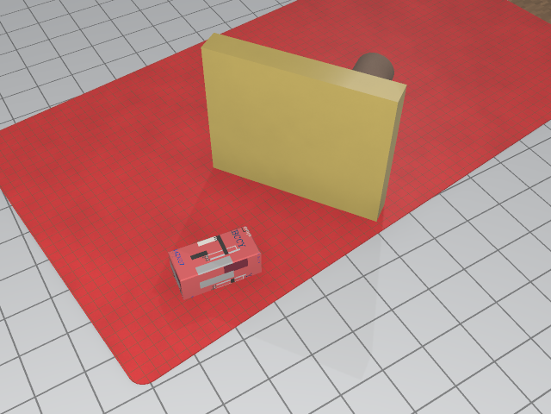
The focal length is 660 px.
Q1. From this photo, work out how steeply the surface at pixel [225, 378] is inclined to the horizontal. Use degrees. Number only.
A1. 0

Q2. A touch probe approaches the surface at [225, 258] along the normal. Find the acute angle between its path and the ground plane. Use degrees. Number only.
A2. 90

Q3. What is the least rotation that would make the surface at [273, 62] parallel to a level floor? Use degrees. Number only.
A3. 2

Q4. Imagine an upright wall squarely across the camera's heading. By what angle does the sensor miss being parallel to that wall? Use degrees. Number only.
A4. 49

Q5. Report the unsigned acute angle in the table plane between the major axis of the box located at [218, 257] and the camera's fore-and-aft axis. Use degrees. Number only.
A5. 66

